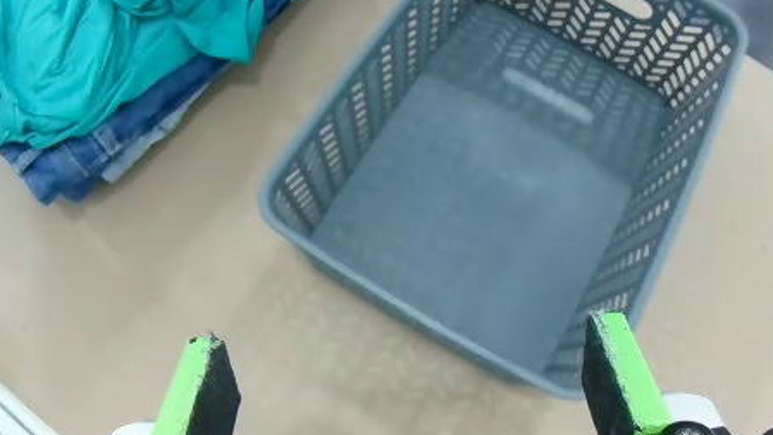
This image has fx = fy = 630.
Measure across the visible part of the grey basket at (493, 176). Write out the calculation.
Real span ≈ 22.1 cm
Opposite edges: (365, 47), (676, 227)
Span in the image = √((676 − 365)² + (227 − 47)²) = 359 px
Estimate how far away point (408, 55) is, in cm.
46.2
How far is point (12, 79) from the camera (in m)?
0.40
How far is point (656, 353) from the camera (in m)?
0.46
